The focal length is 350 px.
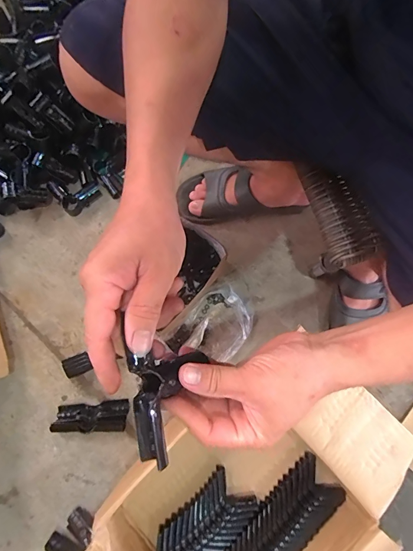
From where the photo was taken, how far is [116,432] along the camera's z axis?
648mm

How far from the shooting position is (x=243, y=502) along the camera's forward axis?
23.99 inches

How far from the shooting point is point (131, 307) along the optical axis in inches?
10.38

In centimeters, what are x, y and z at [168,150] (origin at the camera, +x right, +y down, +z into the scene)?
(-3.3, -10.7, 29.5)

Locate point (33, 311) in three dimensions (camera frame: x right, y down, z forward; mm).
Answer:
(-349, 73, 697)

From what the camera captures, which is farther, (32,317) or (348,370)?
(32,317)

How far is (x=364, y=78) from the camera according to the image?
0.375 m

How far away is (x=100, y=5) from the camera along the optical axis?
36.6 centimetres

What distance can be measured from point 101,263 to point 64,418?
51.4 centimetres

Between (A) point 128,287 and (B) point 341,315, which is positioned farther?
(B) point 341,315

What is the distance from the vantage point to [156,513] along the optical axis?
2.055 feet

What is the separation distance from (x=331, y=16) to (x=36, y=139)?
0.533 metres

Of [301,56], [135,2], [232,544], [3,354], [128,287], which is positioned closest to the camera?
[128,287]

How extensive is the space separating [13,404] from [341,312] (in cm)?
65.0

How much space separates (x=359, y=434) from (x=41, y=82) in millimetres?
826

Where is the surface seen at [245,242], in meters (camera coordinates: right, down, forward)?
(0.080, -0.068, 0.719)

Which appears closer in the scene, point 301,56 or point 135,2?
point 135,2

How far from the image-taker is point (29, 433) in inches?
25.88

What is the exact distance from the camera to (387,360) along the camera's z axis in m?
0.284

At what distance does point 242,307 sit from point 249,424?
391 millimetres

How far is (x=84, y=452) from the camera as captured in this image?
2.125ft

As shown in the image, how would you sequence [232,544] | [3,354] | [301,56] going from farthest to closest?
[3,354]
[232,544]
[301,56]

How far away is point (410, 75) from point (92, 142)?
57.8cm
